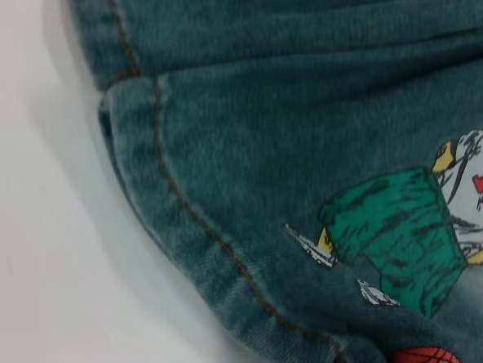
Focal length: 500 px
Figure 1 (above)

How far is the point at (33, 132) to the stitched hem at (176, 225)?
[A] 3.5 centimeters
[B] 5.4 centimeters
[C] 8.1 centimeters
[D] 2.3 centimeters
[B] 5.4 centimeters
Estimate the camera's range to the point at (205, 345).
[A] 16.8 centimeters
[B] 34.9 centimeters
[A] 16.8 centimeters
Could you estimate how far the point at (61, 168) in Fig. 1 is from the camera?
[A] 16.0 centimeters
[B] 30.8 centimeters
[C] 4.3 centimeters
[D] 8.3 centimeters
[A] 16.0 centimeters
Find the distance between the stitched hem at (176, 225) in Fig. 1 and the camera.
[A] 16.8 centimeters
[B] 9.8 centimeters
[A] 16.8 centimeters
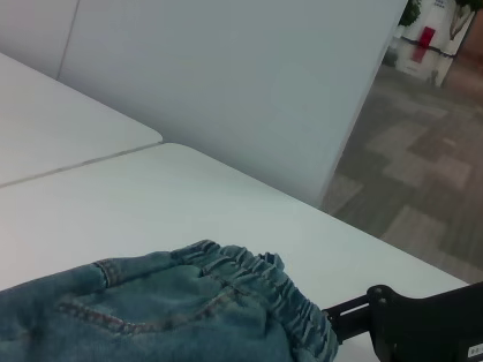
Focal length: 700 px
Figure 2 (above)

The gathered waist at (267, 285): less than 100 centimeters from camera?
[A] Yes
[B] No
[A] Yes
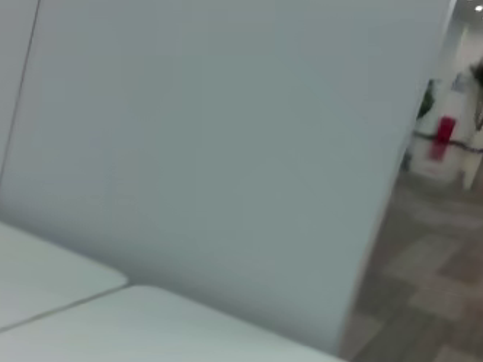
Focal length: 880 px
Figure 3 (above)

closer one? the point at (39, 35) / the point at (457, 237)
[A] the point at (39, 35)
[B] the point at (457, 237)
[A] the point at (39, 35)
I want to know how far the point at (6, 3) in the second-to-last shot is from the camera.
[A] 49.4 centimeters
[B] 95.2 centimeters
[B] 95.2 centimeters
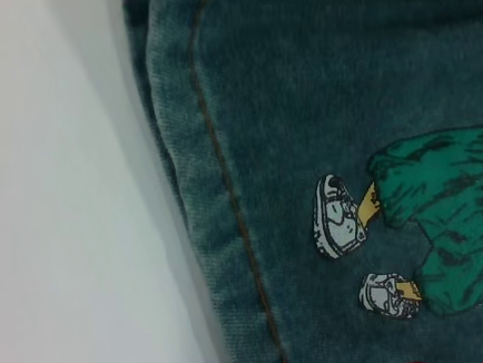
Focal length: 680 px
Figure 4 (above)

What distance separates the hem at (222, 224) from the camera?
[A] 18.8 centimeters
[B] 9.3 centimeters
[A] 18.8 centimeters
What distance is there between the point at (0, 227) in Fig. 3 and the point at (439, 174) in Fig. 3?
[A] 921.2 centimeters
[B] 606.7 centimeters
[B] 606.7 centimeters
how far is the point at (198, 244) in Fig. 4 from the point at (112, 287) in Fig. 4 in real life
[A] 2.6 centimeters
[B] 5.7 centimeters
[A] 2.6 centimeters
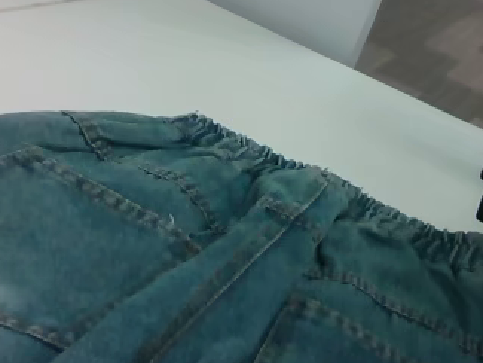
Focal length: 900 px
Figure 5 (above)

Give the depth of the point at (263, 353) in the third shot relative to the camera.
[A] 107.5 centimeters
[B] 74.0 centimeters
[B] 74.0 centimeters
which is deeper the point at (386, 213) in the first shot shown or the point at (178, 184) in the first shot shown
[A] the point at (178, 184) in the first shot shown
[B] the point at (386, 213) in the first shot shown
[B] the point at (386, 213) in the first shot shown
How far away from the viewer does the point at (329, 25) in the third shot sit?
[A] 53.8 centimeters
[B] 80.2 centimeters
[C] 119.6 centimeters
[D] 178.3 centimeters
[B] 80.2 centimeters
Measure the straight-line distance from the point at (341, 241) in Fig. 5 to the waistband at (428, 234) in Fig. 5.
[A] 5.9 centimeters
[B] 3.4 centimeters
[A] 5.9 centimeters
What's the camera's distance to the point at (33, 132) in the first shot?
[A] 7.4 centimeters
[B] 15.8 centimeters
[B] 15.8 centimeters
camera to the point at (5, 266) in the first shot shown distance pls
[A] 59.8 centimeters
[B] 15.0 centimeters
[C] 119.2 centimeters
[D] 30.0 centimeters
[B] 15.0 centimeters
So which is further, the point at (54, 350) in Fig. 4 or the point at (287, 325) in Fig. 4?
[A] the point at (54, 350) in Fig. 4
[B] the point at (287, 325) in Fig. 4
[B] the point at (287, 325) in Fig. 4
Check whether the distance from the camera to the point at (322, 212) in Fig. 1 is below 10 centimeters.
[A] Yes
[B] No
[B] No
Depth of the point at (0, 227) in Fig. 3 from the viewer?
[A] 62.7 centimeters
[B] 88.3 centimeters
[B] 88.3 centimeters
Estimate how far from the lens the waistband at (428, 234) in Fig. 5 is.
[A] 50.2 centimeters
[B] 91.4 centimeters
[A] 50.2 centimeters
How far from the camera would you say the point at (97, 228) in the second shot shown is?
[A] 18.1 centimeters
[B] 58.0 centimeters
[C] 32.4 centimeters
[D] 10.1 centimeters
[B] 58.0 centimeters
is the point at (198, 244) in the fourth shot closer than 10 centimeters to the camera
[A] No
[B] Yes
[A] No
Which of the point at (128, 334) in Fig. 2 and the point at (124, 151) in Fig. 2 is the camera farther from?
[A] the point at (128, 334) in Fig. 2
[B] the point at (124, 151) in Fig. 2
[B] the point at (124, 151) in Fig. 2
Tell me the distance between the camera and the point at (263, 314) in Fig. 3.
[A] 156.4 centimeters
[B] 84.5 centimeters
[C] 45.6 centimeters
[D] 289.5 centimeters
[B] 84.5 centimeters
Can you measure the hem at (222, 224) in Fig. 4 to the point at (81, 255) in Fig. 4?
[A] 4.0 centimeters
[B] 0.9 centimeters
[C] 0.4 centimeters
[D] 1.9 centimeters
[A] 4.0 centimeters
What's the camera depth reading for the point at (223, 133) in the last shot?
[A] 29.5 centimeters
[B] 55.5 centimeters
[B] 55.5 centimeters
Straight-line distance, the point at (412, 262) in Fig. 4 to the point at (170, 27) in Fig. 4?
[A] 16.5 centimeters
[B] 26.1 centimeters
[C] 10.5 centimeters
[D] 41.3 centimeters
[C] 10.5 centimeters
